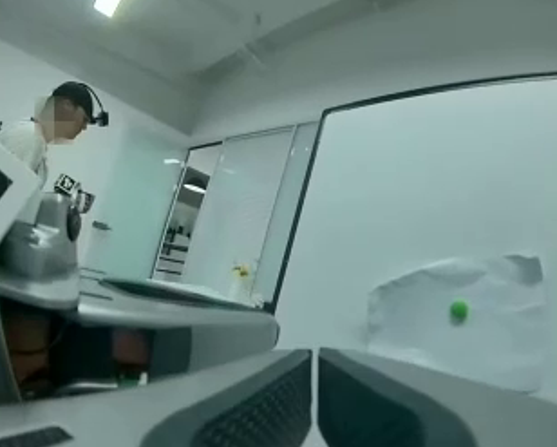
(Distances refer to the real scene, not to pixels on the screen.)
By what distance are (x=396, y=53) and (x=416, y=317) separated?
2126 mm

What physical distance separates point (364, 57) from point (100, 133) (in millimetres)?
3157

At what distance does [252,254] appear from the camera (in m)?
2.332

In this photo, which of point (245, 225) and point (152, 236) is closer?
point (245, 225)

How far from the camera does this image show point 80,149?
295.1cm

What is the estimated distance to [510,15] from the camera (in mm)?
1157

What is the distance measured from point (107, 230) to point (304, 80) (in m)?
2.939

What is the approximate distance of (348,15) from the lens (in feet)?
7.136

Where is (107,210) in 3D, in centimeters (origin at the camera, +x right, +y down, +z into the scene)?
(-216.5, -15.1, 323.7)

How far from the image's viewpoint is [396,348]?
0.422m

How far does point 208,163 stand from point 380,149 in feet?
10.556

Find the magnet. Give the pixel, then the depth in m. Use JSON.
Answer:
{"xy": [462, 313], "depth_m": 0.363}

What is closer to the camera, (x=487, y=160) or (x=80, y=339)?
(x=80, y=339)

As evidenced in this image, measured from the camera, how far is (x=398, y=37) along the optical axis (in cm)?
180.3

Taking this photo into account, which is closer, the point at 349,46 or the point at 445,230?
the point at 445,230

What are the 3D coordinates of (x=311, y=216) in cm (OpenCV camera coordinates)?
(8.2, -1.8, 67.2)

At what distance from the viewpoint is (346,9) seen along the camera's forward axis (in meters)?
2.117

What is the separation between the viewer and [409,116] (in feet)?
1.786
